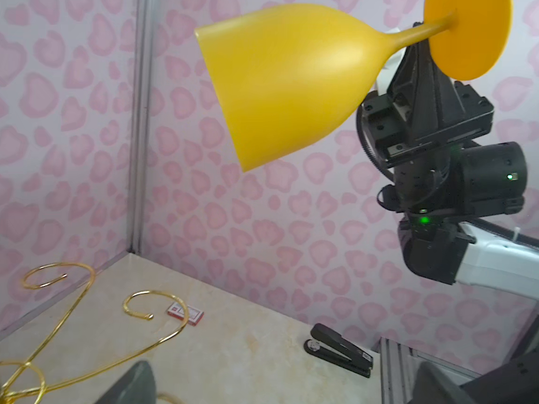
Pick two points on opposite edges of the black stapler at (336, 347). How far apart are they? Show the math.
Real size ~ 14.1 cm
Opposite edges: (311, 337), (373, 363)
Size in the image = sqrt((373 - 311)**2 + (363 - 337)**2) = 67 px
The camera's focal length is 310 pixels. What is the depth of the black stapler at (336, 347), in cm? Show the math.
Depth = focal length * real size / size in the image = 310 * 14.1 / 67 = 65.2 cm
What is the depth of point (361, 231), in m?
0.750
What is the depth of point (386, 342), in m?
0.785
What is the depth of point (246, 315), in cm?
75.7
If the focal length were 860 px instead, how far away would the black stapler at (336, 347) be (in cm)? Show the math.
Depth = focal length * real size / size in the image = 860 * 14.1 / 67 = 181.0 cm
